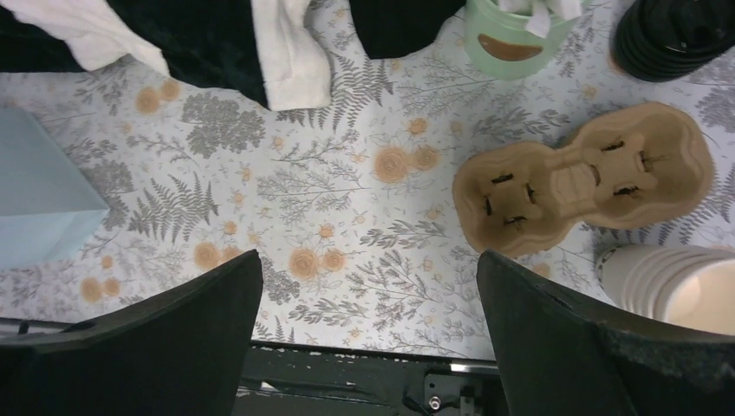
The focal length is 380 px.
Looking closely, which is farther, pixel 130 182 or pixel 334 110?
pixel 130 182

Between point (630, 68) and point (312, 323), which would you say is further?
point (312, 323)

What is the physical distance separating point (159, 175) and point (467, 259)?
0.441 metres

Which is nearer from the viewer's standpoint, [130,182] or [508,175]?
[508,175]

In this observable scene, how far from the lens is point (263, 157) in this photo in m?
0.498

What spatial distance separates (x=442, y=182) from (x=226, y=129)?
11.72 inches

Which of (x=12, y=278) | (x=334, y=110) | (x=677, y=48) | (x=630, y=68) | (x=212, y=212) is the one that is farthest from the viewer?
(x=12, y=278)

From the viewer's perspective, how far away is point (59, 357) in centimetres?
5.4

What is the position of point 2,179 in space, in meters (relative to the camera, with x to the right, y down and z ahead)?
(-0.457, -0.040, 0.460)

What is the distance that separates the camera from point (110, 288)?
566mm

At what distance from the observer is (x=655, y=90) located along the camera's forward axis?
0.393 meters

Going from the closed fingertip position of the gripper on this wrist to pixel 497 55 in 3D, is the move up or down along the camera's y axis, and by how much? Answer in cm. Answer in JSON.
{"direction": "up", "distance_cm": 16.8}

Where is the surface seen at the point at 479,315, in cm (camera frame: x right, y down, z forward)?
(13.0, 12.3, 44.7)

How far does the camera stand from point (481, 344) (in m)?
0.449

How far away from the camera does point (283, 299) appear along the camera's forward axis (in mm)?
503

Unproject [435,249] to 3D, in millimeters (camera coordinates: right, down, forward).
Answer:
(78, 44, 455)

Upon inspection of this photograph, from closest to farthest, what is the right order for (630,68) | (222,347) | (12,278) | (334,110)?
(222,347) < (630,68) < (334,110) < (12,278)

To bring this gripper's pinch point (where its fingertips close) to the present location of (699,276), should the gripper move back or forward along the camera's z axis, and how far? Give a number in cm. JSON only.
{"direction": "forward", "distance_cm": 11.0}

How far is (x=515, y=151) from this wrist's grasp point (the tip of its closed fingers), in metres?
0.257

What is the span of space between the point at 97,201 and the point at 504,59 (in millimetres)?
582

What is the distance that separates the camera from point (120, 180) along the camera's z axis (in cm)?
55.2

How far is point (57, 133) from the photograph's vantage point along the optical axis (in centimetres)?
57.3

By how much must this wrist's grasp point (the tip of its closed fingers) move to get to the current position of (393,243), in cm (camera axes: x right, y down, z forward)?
(2.8, 2.0, 31.6)

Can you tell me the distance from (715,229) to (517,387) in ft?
1.386

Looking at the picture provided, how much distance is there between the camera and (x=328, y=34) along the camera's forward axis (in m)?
0.469

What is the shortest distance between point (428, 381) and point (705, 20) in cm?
45.6

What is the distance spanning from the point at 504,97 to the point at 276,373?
0.459m
